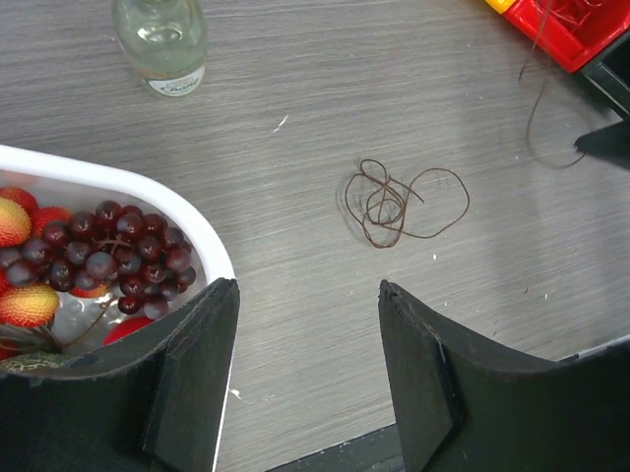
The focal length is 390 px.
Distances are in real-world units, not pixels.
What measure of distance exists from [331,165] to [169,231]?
0.189m

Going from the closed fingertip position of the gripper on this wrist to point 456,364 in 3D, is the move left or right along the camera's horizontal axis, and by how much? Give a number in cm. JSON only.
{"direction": "right", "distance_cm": 2.9}

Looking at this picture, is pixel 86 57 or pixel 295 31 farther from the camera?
pixel 295 31

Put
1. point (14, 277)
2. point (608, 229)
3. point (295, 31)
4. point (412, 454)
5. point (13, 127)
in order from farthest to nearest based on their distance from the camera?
point (608, 229)
point (295, 31)
point (13, 127)
point (14, 277)
point (412, 454)

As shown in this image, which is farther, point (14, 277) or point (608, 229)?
point (608, 229)

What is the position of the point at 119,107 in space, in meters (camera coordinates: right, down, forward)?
(-0.188, -0.125, 0.367)

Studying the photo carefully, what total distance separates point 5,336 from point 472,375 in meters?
0.399

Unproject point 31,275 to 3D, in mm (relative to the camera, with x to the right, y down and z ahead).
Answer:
(-215, 28, 288)

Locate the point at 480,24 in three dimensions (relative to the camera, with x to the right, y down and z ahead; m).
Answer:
(0.202, -0.263, 0.469)

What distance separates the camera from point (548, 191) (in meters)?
0.513

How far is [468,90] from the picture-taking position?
47.0 centimetres

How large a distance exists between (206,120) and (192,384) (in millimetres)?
346

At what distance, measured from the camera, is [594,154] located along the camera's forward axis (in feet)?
1.296

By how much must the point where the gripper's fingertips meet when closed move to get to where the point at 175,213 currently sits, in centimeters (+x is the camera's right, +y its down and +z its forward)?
(-8.8, -3.4, 10.2)

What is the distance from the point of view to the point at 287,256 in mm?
421

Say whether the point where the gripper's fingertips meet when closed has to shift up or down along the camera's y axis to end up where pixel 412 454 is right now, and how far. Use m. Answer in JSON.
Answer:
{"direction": "down", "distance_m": 0.037}

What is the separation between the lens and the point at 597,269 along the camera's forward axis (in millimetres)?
546

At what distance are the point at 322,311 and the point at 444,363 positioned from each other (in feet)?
1.200

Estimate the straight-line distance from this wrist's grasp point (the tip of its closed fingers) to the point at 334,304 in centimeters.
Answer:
29.7

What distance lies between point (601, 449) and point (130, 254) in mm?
325

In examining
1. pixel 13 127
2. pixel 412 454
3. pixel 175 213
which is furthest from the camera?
pixel 13 127

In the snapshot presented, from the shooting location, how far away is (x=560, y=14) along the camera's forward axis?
18.62 inches

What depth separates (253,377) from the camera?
1.375ft

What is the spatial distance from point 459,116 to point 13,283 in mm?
477

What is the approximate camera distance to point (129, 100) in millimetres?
369

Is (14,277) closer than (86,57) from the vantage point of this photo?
Yes

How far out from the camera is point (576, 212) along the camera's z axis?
0.529 meters
